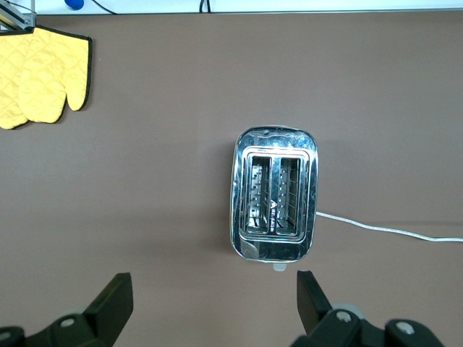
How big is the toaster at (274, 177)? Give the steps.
True size ≈ 24.2 cm
Edges: (270, 261), (277, 126)
Size in the image = √((277 - 270)² + (261 - 126)²) = 135 px
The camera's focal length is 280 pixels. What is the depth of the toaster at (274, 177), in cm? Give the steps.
Distance = focal length · true size / size in the image = 280 · 24.2 / 135 = 50.2 cm
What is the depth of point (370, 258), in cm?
67.8
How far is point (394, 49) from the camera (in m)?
0.668
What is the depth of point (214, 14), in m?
0.680
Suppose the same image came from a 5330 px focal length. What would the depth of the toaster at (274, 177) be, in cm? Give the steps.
Distance = focal length · true size / size in the image = 5330 · 24.2 / 135 = 955.5 cm
